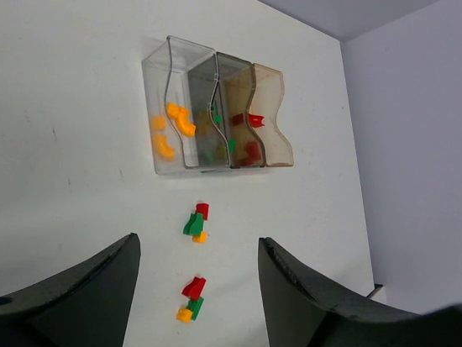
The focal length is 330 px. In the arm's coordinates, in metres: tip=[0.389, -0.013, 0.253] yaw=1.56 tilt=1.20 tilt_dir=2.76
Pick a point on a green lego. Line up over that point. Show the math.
Green lego: at (193, 306)
Going straight down, the gripper lands at: (37, 250)
Gap right in the picture ≈ 0.200 m
Gap up in the picture ≈ -0.068 m
Picture right, in the arm's axes = (cos(yaw), sin(yaw)) = (cos(1.56), sin(1.56)) = (0.011, 1.000)
Picture up, in the arm's axes = (-sin(yaw), cos(yaw)) = (-1.000, 0.011)
Move = gap right × picture right + gap up × picture up = 0.200 × (0.011, 1.000) + (-0.068) × (-1.000, 0.011) = (0.070, 0.199) m
New position = tip + move = (0.389, -0.013) + (0.070, 0.199) = (0.459, 0.186) m
Length of the move = √(0.070² + 0.199²) = 0.211 m
Lined up to begin with (within 0.02 m)? 0.211 ≥ 0.02, so no
